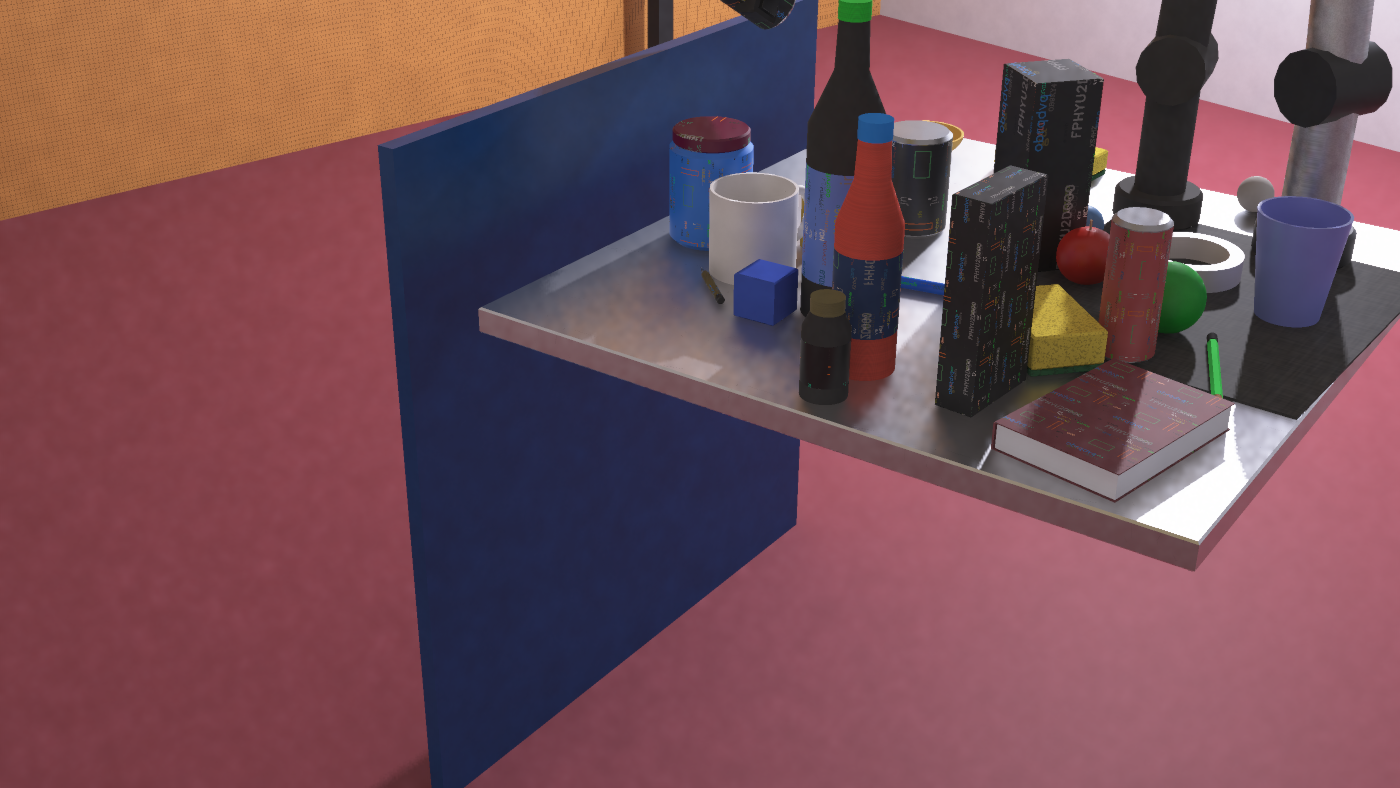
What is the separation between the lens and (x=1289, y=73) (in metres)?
1.632

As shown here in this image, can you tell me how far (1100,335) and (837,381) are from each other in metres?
0.245

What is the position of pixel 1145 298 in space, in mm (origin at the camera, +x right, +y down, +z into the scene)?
(392, -84, 1453)

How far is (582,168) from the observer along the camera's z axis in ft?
5.958

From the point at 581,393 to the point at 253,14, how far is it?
2243 mm

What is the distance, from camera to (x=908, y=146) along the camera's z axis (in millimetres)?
1713

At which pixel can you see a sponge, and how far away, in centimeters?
[1063, 335], 145.2 centimeters

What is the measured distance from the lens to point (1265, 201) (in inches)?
61.64

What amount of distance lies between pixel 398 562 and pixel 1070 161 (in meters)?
1.200

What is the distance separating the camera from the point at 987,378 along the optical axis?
1.400 m

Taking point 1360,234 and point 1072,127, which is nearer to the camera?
point 1072,127

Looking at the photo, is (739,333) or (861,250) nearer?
(861,250)

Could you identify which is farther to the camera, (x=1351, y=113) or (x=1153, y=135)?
(x=1153, y=135)

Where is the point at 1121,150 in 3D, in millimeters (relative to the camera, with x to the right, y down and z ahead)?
(1036, -599, 4057)

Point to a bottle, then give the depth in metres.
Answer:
(825, 349), 1.393 metres

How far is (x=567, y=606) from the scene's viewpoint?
6.666 ft

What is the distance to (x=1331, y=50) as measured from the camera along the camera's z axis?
160.2 centimetres

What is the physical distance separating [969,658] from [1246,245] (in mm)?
711

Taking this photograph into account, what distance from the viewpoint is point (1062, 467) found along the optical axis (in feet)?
4.284
